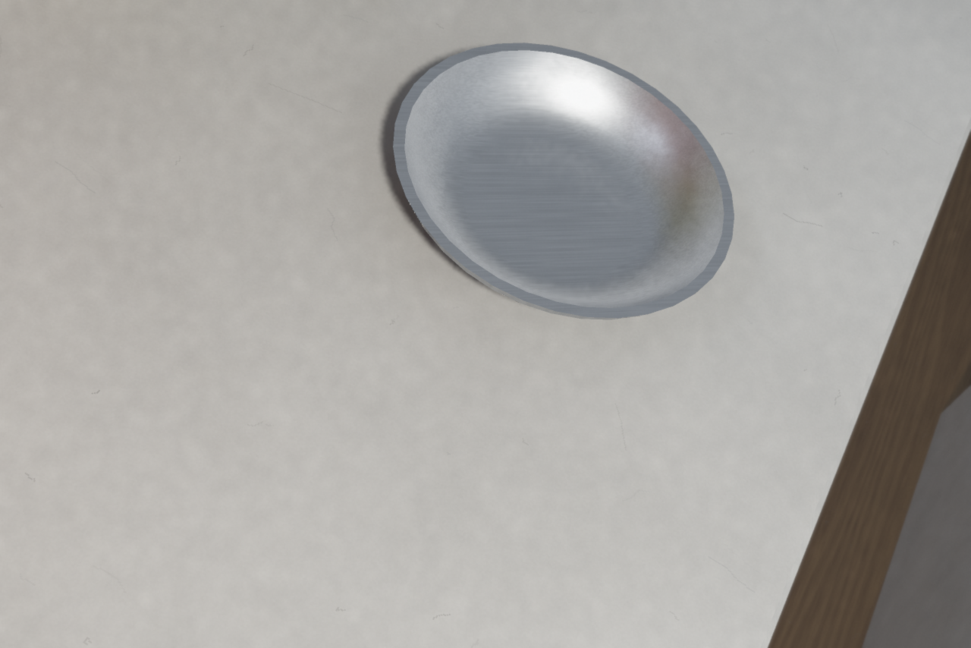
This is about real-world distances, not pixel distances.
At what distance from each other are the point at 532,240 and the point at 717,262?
49 mm

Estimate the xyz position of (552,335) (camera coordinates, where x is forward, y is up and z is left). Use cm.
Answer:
(34.6, -0.3, -1.7)

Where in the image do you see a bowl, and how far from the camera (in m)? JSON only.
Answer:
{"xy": [563, 181], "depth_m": 0.373}

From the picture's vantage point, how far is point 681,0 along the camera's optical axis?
0.441 m

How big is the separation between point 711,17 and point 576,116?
85 mm

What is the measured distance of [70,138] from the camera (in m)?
0.340

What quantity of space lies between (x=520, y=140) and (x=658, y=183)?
0.134 ft

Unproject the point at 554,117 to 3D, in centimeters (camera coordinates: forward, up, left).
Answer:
(38.3, 5.9, -2.0)

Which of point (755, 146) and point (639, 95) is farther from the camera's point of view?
point (755, 146)

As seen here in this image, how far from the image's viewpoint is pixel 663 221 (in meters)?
0.371

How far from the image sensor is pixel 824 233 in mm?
395

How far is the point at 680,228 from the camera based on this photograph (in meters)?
0.367

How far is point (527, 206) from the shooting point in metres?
0.364

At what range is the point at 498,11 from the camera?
1.354 feet

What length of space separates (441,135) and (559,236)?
4.2 cm

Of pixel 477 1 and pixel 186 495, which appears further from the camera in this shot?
pixel 477 1

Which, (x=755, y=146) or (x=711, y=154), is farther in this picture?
(x=755, y=146)

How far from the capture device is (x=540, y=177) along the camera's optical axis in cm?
37.1
